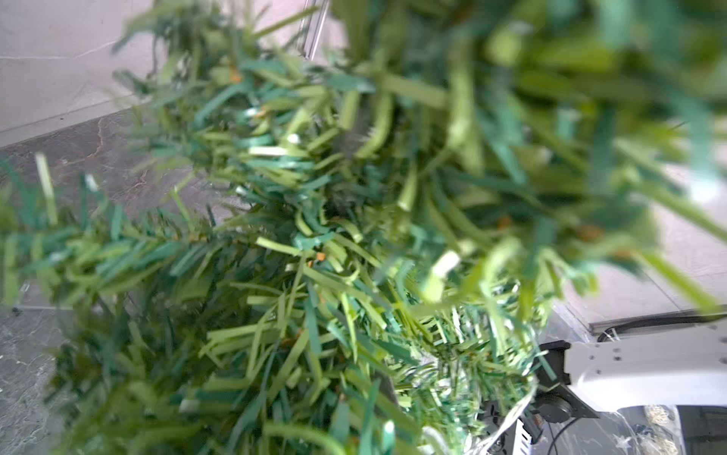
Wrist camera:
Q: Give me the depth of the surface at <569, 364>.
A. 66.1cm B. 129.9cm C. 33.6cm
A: C
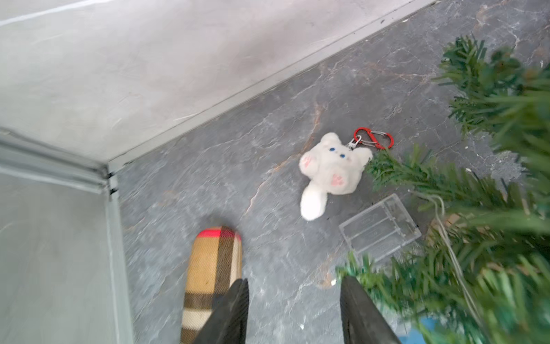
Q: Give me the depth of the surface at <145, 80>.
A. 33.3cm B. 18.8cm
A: A
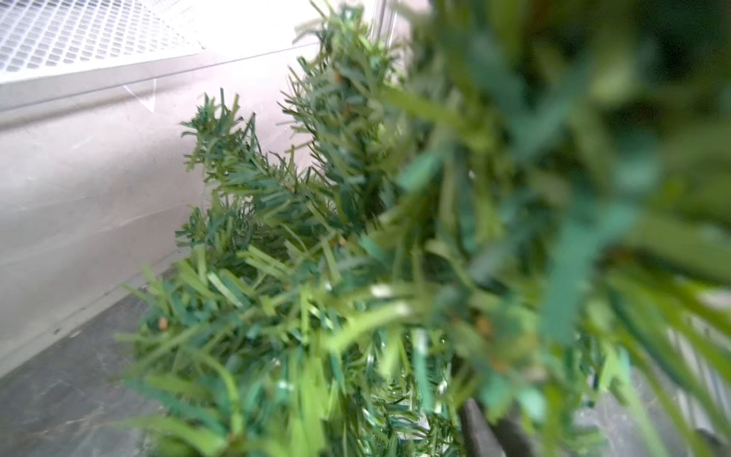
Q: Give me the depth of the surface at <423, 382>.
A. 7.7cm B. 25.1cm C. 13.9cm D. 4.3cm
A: A
